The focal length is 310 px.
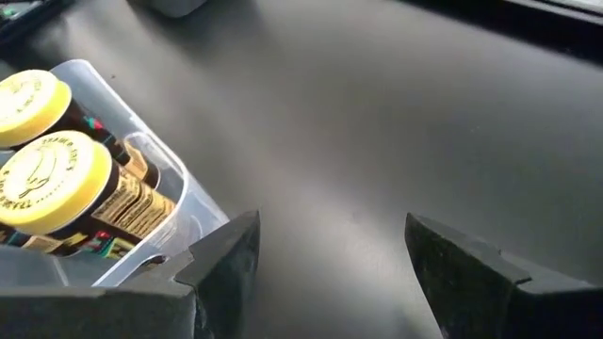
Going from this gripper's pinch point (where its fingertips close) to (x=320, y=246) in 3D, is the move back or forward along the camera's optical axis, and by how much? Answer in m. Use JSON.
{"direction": "forward", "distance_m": 0.104}

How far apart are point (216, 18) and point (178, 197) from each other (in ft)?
0.843

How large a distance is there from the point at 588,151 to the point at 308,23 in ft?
0.924

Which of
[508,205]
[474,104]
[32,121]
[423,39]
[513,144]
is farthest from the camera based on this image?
[423,39]

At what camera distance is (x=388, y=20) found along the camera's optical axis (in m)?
0.320

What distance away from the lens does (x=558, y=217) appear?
191 millimetres

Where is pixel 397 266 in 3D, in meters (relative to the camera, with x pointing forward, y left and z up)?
(0.196, -0.059, -0.061)

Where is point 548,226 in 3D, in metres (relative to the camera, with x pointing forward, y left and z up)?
(0.189, -0.152, -0.034)

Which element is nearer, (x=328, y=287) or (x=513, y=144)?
(x=328, y=287)

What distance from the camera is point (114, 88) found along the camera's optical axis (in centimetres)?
35.5

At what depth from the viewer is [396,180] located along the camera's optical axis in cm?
22.6

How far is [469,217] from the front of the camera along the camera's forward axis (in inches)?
7.96

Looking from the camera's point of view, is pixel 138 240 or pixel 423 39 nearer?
pixel 138 240

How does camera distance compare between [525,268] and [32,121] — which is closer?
[525,268]

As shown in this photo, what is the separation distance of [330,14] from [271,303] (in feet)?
1.006

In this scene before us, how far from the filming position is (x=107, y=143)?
207 millimetres

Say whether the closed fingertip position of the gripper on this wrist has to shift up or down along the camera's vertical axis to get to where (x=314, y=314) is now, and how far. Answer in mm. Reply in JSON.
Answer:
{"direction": "down", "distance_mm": 72}

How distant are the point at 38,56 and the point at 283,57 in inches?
14.70

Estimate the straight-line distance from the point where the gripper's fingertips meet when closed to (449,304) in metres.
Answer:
0.043

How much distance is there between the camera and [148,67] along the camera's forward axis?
0.364 metres

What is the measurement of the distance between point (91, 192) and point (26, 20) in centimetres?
53.1

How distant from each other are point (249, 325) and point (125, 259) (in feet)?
0.310

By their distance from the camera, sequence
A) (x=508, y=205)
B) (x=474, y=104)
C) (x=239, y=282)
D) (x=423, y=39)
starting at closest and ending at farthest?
(x=239, y=282) → (x=508, y=205) → (x=474, y=104) → (x=423, y=39)

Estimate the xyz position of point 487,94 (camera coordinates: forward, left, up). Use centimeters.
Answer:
(24.8, -14.9, 6.3)

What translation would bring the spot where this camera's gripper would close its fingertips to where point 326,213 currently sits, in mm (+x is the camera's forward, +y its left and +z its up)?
(115, -5, -12)

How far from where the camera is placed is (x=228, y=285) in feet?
0.252

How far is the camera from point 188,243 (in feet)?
0.574
